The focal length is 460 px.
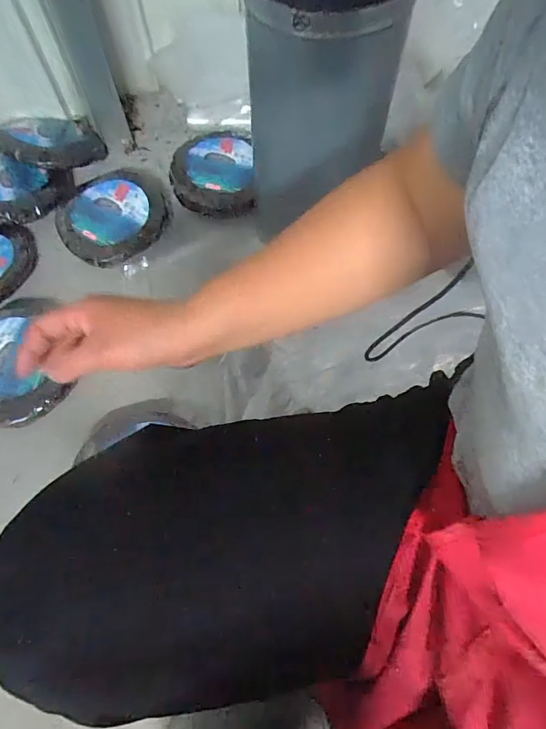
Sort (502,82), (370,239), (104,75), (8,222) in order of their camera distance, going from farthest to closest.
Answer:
(104,75) → (8,222) → (370,239) → (502,82)

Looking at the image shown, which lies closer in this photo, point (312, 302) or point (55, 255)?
point (312, 302)

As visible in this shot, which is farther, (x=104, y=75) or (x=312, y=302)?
(x=104, y=75)

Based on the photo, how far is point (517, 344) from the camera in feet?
0.575

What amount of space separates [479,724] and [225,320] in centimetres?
31.3

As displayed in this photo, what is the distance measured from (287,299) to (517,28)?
0.227 m

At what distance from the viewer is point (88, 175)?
998 mm

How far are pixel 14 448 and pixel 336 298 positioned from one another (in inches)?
24.40

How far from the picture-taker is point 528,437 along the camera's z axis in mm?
176

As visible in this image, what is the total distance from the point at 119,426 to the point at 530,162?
2.195 feet

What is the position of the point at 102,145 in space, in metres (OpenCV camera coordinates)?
(-0.380, -0.487, 1.015)

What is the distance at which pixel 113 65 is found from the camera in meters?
1.046

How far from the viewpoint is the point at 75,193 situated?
0.929m

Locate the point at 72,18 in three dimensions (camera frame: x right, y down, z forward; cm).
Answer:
(-40.9, -70.6, 93.1)

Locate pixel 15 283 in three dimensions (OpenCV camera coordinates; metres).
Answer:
(-0.495, -0.156, 0.875)

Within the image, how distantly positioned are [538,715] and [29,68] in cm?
124.9

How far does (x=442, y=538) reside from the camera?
299mm

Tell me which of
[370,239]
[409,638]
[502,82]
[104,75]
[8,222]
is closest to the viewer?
[502,82]

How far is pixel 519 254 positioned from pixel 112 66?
1176 millimetres

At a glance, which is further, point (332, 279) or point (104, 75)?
point (104, 75)

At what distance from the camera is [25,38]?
0.899m

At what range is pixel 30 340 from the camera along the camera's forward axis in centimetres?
38.7

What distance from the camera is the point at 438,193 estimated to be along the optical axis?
33.7cm
